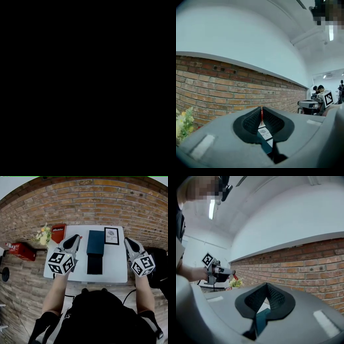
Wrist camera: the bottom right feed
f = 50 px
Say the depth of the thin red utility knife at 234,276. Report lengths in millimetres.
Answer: 269 millimetres
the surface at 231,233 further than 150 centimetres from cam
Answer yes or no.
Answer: Yes
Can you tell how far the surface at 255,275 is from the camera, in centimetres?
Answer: 80.2 centimetres
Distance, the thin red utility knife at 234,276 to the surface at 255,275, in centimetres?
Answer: 56.0 centimetres
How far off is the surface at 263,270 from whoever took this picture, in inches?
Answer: 27.2 inches
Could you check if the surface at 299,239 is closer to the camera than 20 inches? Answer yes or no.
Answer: Yes
